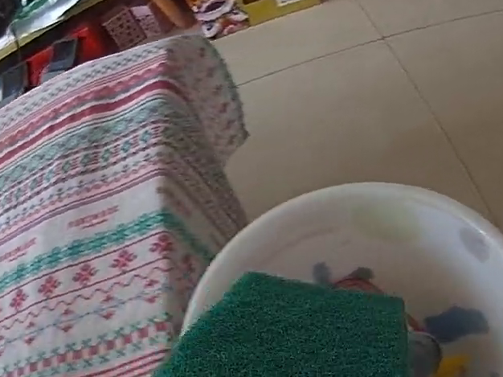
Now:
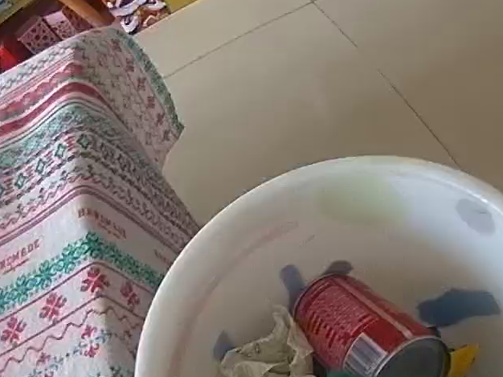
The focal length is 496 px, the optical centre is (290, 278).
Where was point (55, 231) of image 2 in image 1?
[134, 201]
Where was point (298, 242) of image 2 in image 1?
[332, 244]
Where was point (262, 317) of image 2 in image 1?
hidden
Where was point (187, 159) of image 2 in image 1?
[247, 163]
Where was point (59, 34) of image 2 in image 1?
[143, 26]
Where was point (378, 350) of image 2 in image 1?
hidden
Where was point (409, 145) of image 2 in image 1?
[448, 185]
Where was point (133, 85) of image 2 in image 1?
[211, 90]
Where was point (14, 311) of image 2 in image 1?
[89, 259]
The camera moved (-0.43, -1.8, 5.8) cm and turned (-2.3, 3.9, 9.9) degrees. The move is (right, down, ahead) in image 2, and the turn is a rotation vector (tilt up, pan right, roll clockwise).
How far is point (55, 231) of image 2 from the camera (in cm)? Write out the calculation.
Same point in image 1: (134, 201)
Lens distortion: too large to triangulate
Depth by eye ≈ 26.0 cm
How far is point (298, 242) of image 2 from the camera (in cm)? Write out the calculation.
Same point in image 1: (332, 244)
Lens distortion: small
With the camera's turn undone = (332, 244) rotated by (2.3, -3.9, -9.9) degrees = (290, 220)
Shift in y = 220 − 242 = -22 px
Pixels from centre = 220 − 278 = -58 px
Depth = (focal length × move down − pixels from centre × move ahead) ÷ shift = (496 × (-1.8) − (-58) × 5.8) ÷ (-22) = (-892.8 − (-336.4)) ÷ (-22) = -556.4 ÷ (-22) = 25.3 cm
